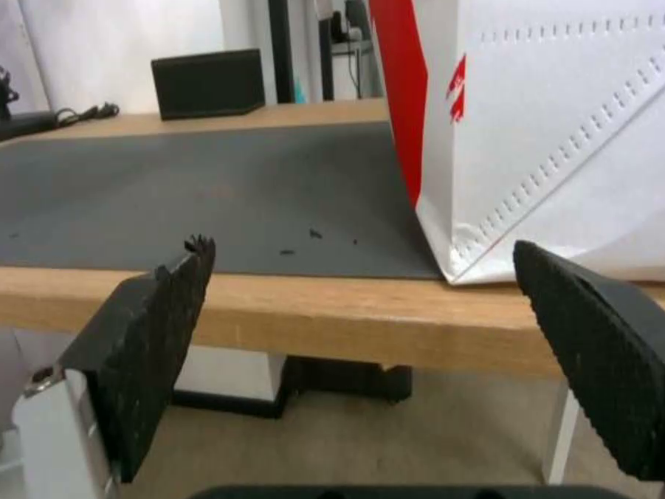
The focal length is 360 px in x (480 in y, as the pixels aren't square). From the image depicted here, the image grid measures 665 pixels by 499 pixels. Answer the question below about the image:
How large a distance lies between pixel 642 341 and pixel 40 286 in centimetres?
35.2

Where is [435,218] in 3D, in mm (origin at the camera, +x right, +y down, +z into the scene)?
(63, -14, 220)

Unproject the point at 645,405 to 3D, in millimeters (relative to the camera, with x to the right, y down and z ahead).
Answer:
(64, 24, 73)

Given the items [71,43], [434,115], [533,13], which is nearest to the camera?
[533,13]

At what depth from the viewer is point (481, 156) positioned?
0.642 ft

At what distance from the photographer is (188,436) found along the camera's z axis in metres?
1.170

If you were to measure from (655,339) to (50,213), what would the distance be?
0.480 metres

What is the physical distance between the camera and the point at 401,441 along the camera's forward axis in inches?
42.48

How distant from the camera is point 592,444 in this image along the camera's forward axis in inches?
38.74

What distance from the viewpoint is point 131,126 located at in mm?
760

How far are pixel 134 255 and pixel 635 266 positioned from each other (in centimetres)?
34.1

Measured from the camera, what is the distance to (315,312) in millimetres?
223

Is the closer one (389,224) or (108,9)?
(389,224)

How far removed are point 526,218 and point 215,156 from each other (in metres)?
0.415

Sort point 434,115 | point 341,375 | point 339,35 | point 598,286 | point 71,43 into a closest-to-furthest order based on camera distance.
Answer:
point 598,286 < point 434,115 < point 71,43 < point 341,375 < point 339,35

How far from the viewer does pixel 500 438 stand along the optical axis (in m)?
1.059

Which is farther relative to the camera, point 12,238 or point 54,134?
point 54,134

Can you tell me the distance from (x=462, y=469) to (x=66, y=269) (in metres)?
1.018

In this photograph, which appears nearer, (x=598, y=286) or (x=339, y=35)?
(x=598, y=286)

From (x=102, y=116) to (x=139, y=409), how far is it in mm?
1032

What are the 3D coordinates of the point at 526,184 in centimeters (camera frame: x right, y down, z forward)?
(10.6, -2.7, 19.5)

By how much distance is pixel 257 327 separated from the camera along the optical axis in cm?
23.5

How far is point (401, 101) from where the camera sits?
0.756 ft
